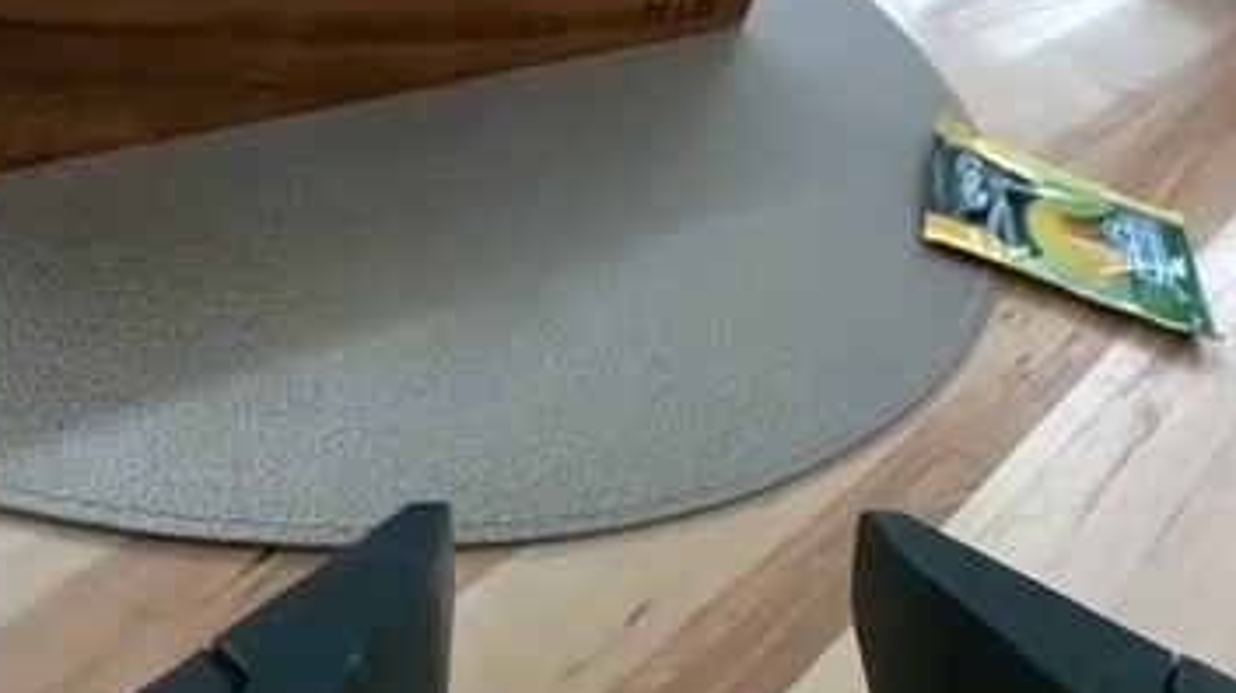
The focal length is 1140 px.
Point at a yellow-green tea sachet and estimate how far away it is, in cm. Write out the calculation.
Position in the image: (1024, 215)
Edge pixels: (932, 176), (1196, 271)
Span in pixels = √((1196 - 932)² + (271 - 176)²) = 281 px
Actual span ≈ 7.3 cm
Distance = focal length · actual span / span in pixels = 1140 · 7.3 / 281 = 29.6 cm
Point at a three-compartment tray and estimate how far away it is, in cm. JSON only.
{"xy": [26, 29], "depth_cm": 20.2}
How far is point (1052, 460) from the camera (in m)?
0.228
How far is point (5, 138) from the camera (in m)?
0.212
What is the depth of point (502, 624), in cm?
16.8
